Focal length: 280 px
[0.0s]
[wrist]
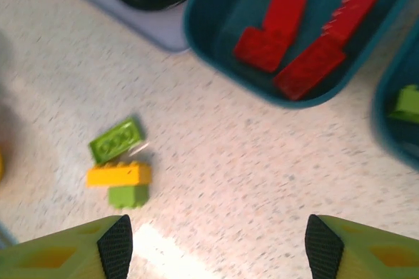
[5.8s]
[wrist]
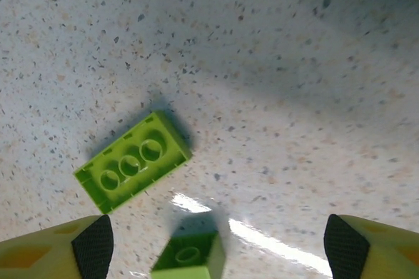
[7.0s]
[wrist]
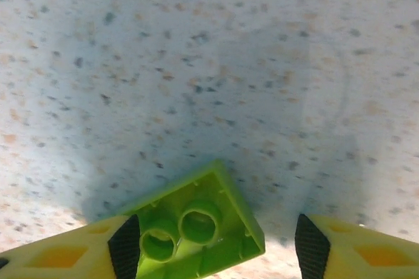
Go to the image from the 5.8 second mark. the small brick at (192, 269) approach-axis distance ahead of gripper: 0.022 m
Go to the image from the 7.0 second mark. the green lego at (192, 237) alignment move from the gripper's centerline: left by 0.009 m and down by 0.002 m
